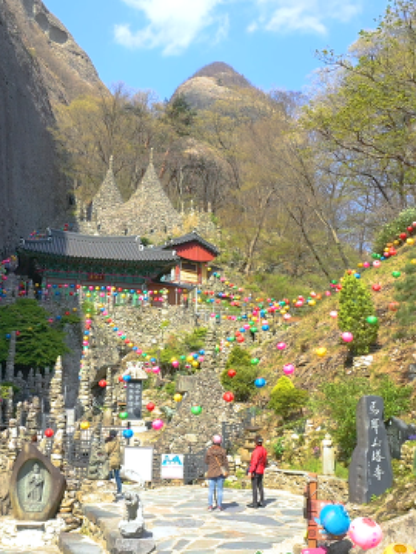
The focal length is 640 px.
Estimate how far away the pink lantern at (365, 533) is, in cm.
563.3
